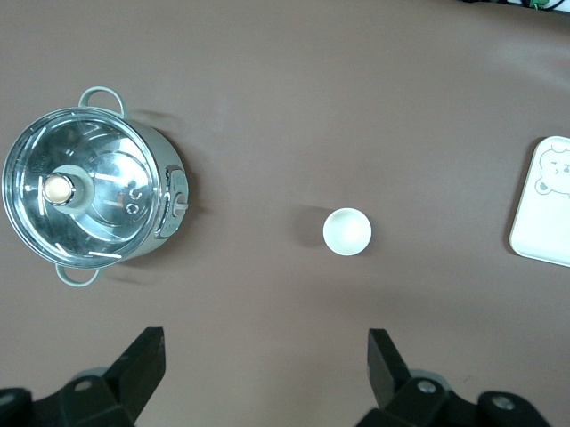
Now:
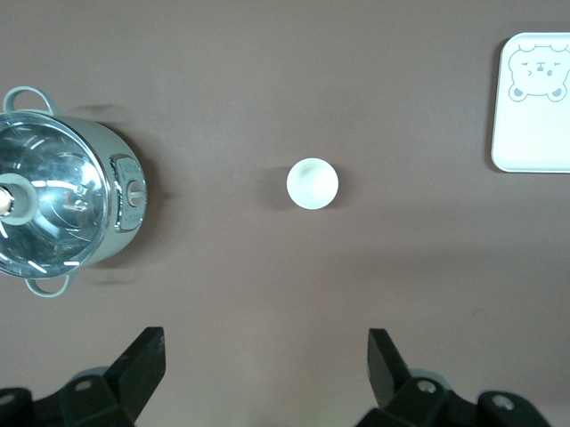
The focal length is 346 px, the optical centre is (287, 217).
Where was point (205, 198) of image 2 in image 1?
[238, 220]
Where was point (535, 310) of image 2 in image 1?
[523, 389]
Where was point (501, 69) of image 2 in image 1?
[533, 163]
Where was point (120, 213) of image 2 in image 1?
[163, 221]
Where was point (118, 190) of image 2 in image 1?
[167, 200]
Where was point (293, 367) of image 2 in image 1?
[284, 398]
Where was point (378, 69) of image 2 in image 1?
[423, 138]
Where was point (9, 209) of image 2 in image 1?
[68, 199]
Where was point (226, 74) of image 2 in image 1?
[285, 111]
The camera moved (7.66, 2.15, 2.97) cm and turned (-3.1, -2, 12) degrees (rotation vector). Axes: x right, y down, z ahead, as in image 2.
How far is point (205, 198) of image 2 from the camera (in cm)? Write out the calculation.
Match in image 1: (238, 220)
Lens distortion: small
Corrected for the turn = (238, 220) rotated by (3.1, 2, -12) degrees = (250, 210)
Disparity in x = 250 - 205 = 45 px
Pixels from centre = 250 - 287 = -37 px
Depth = (focal length * move right - pixels from centre * move ahead) / disparity = (346 * 7.66 - (-37) * 2.97) / 45 = (2650.36 - (-109.89)) / 45 = 2760.25 / 45 = 61.3 cm
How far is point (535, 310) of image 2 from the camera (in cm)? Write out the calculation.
Match in image 1: (523, 389)
Lens distortion: small
Corrected for the turn = (523, 389) rotated by (3.1, 2, -12) degrees = (565, 317)
Disparity in x = 565 - 535 = 30 px
Pixels from centre = 565 - 287 = 278 px
Depth = (focal length * move right - pixels from centre * move ahead) / disparity = (346 * 7.66 - 278 * 2.97) / 30 = (2650.36 - 825.66) / 30 = 1824.7 / 30 = 60.8 cm
